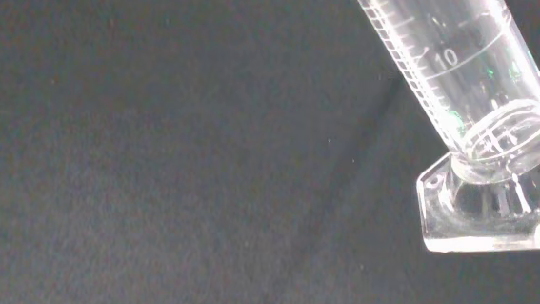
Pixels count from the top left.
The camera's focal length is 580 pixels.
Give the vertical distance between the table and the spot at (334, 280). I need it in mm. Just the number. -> 0
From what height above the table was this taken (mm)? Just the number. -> 277
